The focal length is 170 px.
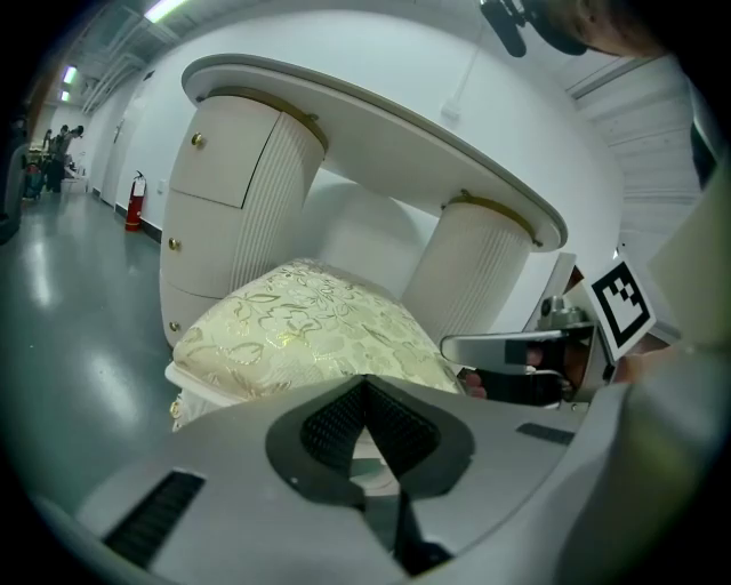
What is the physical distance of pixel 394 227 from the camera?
0.774m

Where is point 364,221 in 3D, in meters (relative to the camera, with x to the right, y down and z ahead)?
(-0.005, -0.322, 0.766)

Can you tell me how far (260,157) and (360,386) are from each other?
50.0cm

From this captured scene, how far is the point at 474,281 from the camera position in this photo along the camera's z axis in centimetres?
37.9

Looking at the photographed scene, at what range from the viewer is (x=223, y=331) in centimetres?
11.5

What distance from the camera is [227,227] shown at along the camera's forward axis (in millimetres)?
350

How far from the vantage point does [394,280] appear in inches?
34.09

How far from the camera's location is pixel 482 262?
1.197ft

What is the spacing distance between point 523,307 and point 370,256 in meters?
0.894

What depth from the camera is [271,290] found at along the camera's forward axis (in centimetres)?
17.3

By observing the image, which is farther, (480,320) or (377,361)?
(480,320)

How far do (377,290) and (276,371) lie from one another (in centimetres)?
23.7

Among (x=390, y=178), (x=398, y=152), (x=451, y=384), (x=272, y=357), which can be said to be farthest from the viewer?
(x=390, y=178)

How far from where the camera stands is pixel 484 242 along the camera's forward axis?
1.167ft

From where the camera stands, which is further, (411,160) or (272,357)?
(411,160)

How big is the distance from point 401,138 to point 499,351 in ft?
1.273

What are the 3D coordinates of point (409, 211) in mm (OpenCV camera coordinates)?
(201, -363, 744)

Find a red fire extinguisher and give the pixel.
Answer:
(136, 210)
